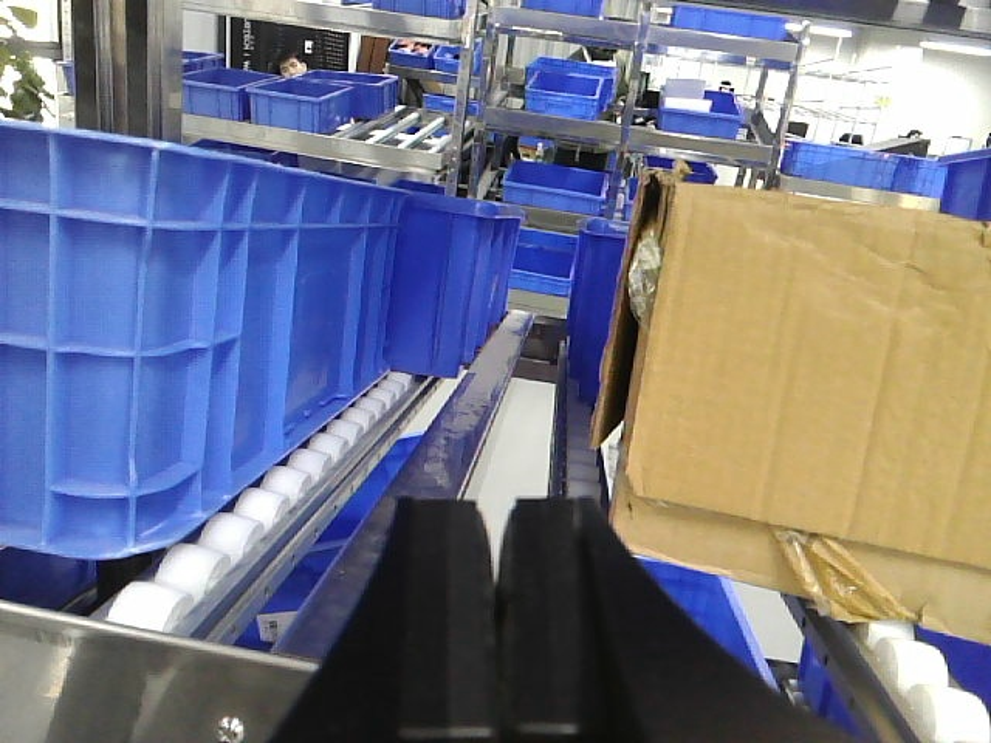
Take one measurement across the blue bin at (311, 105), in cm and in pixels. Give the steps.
True span: about 35.6 cm
Endpoints: (248, 95), (351, 112)
Span in the image = sqrt((351 - 248)^2 + (112 - 95)^2) = 104 px
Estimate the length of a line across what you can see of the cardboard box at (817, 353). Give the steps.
True span: about 18.7 cm
Endpoints: (783, 590), (839, 203)
Span in the image = sqrt((839 - 783)^2 + (590 - 203)^2) = 391 px
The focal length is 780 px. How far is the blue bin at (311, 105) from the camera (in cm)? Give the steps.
Distance from the camera = focal length * true span / span in the image = 780 * 35.6 / 104 = 267.0 cm
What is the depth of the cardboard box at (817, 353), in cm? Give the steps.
Distance from the camera = focal length * true span / span in the image = 780 * 18.7 / 391 = 37.3 cm
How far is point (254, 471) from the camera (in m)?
0.40
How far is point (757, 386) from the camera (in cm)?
37.0
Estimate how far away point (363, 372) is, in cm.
61.1
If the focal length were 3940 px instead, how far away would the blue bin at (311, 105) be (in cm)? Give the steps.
Distance from the camera = focal length * true span / span in the image = 3940 * 35.6 / 104 = 1348.7 cm
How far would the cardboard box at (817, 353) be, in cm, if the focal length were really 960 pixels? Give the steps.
Distance from the camera = focal length * true span / span in the image = 960 * 18.7 / 391 = 45.9 cm
